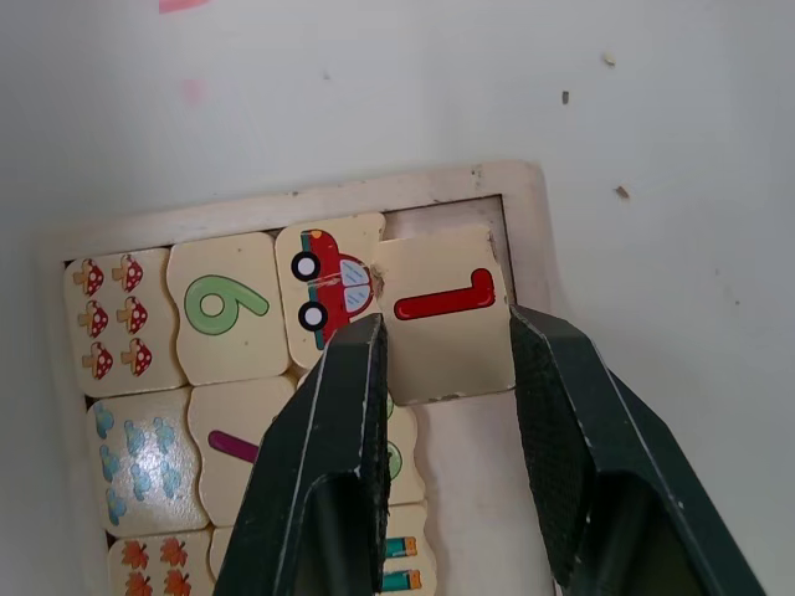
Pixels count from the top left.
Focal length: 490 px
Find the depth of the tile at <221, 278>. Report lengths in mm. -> Roughly 120 millimeters
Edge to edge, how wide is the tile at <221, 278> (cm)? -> Roughly 2.6 centimeters
